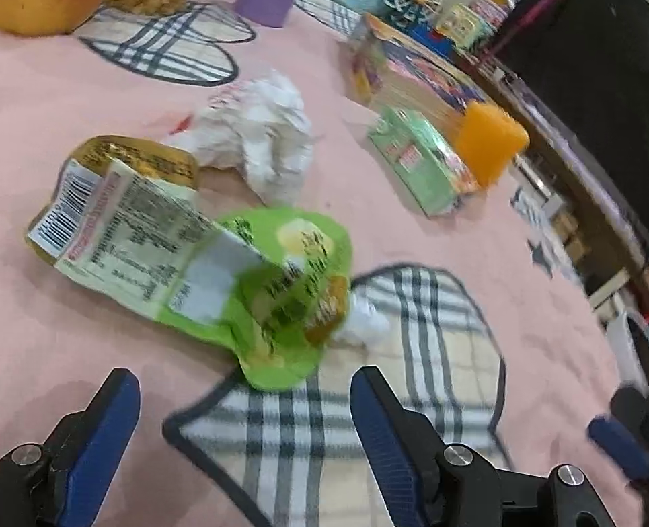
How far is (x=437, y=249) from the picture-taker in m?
0.266

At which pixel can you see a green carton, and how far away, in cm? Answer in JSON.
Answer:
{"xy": [422, 163], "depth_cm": 28.5}

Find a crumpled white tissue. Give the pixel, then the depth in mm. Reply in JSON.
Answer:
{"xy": [261, 135], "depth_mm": 159}

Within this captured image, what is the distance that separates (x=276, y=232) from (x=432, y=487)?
0.359 ft

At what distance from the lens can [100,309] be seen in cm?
12.4

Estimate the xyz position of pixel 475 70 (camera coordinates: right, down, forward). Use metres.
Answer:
(0.628, -0.746, 1.440)

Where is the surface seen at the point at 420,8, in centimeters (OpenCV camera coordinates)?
(50.5, -117.2, 164.5)

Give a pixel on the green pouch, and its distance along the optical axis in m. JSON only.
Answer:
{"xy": [280, 283], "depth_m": 0.145}

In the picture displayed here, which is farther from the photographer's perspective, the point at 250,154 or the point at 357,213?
the point at 357,213

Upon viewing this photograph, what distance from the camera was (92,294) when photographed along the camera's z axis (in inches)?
4.94

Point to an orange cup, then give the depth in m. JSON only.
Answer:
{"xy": [489, 143], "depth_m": 0.333}

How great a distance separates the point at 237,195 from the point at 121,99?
0.288 feet

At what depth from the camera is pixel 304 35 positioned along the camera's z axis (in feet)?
1.361

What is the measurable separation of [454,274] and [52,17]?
304mm

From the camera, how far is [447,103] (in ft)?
1.187

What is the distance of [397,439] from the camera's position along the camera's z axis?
0.085 metres

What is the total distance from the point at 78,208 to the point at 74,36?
0.606 feet

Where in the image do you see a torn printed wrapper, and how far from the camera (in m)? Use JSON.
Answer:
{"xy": [120, 224], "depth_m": 0.122}

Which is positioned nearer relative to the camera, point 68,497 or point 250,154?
point 68,497

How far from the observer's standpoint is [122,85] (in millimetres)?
202

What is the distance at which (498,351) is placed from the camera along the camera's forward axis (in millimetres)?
236

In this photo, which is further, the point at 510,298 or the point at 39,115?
the point at 510,298
